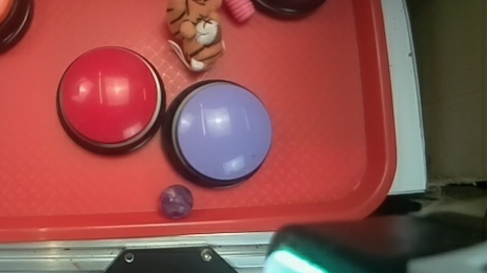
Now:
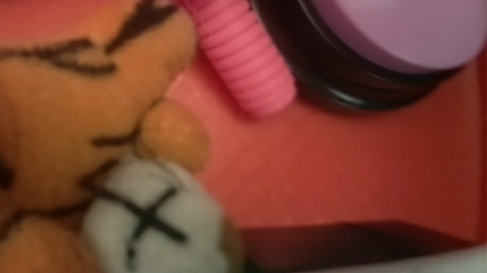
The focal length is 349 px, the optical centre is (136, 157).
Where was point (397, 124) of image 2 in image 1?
[312, 28]
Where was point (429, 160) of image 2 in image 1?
[330, 44]
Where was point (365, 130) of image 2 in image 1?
[296, 30]
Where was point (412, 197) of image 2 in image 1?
[322, 60]
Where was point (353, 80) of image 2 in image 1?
[284, 5]
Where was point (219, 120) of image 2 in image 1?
[232, 26]
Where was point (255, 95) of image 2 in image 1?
[244, 10]
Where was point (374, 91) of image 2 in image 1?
[294, 10]
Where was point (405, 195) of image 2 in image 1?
[318, 59]
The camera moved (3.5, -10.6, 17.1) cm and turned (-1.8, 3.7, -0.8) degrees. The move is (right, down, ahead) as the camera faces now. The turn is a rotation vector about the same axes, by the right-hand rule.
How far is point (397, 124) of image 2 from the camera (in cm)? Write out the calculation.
Match in image 1: (312, 28)
Lens distortion: too large to triangulate
Estimated depth ≈ 12.5 cm
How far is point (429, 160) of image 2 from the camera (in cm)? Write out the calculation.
Match in image 1: (330, 44)
Lens distortion: too large to triangulate
Estimated depth ≈ 12.7 cm
